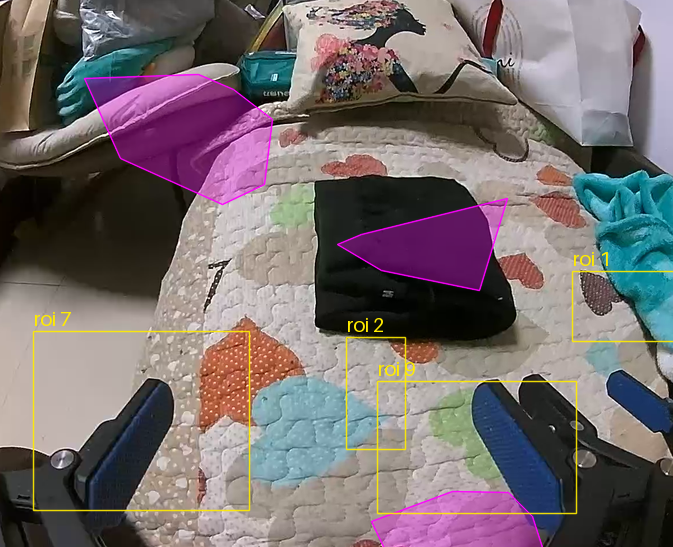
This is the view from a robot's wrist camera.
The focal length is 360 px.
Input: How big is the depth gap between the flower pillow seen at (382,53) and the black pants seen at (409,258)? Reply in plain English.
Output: That's about 0.21 metres.
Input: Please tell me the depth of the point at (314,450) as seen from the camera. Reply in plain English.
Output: 0.22 metres from the camera.
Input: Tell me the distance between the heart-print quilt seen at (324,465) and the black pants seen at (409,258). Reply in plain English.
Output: I'd say 0.17 metres.
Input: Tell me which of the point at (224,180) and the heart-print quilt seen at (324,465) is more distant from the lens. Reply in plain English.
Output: The point at (224,180), by depth.
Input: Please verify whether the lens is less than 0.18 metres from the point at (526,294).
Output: No
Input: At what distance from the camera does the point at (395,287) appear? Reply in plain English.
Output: Somewhere near 0.27 metres.
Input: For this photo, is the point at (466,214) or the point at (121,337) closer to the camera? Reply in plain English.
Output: That's the point at (466,214).
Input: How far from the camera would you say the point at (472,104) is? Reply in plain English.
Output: 0.61 metres, roughly.
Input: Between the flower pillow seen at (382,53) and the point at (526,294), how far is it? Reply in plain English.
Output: Close to 0.42 metres.
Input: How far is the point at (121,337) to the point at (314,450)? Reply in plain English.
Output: Just about 0.64 metres.
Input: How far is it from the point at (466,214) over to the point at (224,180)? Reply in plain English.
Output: 0.33 metres or so.
